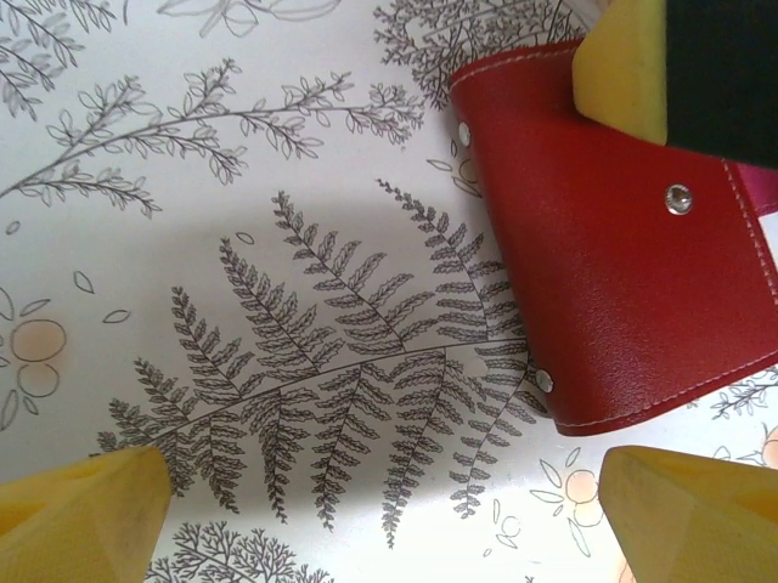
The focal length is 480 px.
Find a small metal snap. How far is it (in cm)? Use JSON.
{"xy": [676, 194], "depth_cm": 12.5}
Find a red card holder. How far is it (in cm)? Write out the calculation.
Pixel: (649, 304)
Opposite edges: (503, 259), (744, 183)
Apparent size = sqrt((744 - 503)^2 + (259 - 183)^2) = 253 px
Actual size: about 6.9 cm
Distance from the camera = focal length * actual size / apparent size = 480 * 6.9 / 253 = 13.1 cm
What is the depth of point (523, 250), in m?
0.127
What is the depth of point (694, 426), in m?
0.147
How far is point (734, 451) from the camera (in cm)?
14.9
